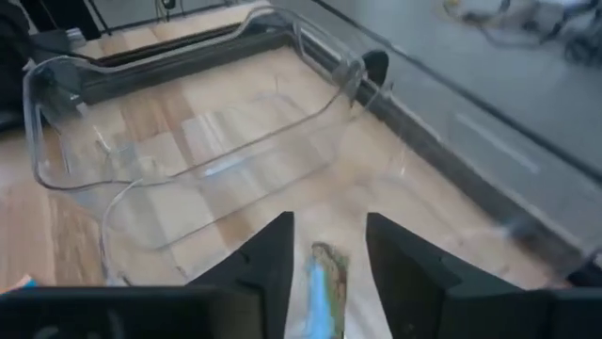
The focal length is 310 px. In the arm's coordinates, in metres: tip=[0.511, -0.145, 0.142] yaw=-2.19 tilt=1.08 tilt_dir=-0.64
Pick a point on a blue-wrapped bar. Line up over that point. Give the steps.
Blue-wrapped bar: pixel (320, 282)
Spot straight below the gripper: (310, 326)
Gap right in the picture ≈ 0.008 m
Gap up in the picture ≈ 0.032 m
Picture right, in the arm's axes = (cos(yaw), sin(yaw)) = (cos(-2.19), sin(-2.19)) = (-0.580, -0.814)
Picture up, in the arm's axes = (-sin(yaw), cos(yaw)) = (0.814, -0.580)
Move = gap right × picture right + gap up × picture up = 0.008 × (-0.580, -0.814) + 0.032 × (0.814, -0.580) = (0.021, -0.025) m
Goal = tip + move = (0.511, -0.145) + (0.021, -0.025) = (0.532, -0.170) m
Distance to move = √(0.021² + (-0.025)²) = 0.033 m
Lined up already (within 0.02 m)? 0.033 ≥ 0.02, so no
